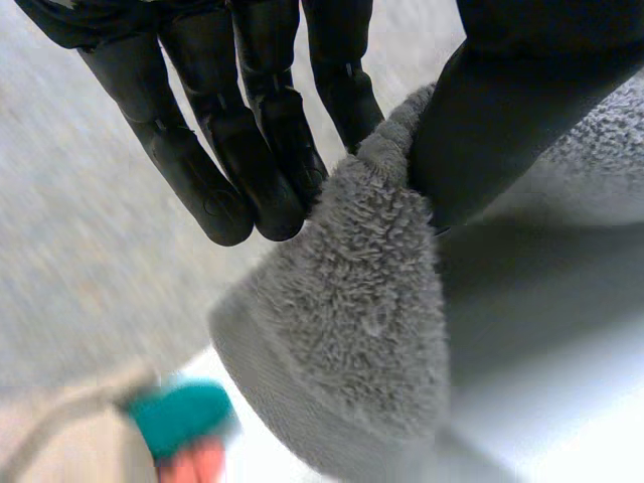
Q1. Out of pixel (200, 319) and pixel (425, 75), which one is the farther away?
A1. Pixel (425, 75).

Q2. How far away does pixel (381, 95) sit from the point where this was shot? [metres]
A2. 0.655 meters.

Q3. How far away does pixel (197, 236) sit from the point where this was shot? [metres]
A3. 0.555 meters.

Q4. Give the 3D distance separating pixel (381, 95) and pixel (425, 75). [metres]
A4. 0.090 meters.

